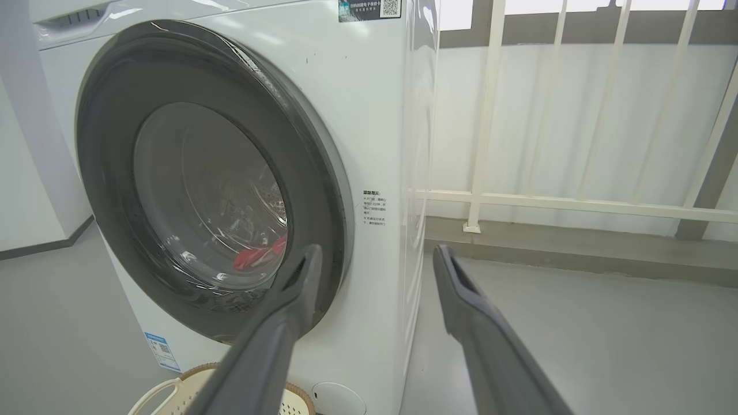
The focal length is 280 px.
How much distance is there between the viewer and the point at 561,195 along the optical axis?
108.0 cm

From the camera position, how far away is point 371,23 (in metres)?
0.288

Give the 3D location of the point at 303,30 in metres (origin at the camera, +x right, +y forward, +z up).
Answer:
(-0.072, 0.308, 0.195)

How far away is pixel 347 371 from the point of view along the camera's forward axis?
0.473 meters

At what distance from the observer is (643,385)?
1.899 ft

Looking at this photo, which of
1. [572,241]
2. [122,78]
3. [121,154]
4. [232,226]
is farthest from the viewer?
[572,241]

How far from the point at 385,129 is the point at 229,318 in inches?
15.66

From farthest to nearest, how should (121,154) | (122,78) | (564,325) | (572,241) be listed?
(572,241), (564,325), (121,154), (122,78)

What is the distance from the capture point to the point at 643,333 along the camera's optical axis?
0.715 m

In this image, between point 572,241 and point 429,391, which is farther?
point 572,241

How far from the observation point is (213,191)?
20.80 inches

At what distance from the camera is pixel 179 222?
0.528 meters

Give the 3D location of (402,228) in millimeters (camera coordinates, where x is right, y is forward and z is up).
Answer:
(46, 374, -29)

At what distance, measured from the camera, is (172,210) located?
20.47 inches

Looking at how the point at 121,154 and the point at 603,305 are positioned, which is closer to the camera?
the point at 121,154

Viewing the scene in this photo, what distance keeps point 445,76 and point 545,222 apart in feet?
2.369

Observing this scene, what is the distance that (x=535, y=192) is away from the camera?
1.103 meters

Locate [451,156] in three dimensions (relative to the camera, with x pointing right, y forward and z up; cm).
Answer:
(33.6, 113.4, 20.2)

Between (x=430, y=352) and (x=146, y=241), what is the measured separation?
662 millimetres

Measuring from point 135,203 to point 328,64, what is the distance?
1.398 feet

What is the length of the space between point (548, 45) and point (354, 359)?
112.2 cm

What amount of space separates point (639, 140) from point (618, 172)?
12.4 centimetres

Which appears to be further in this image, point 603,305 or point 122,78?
point 603,305
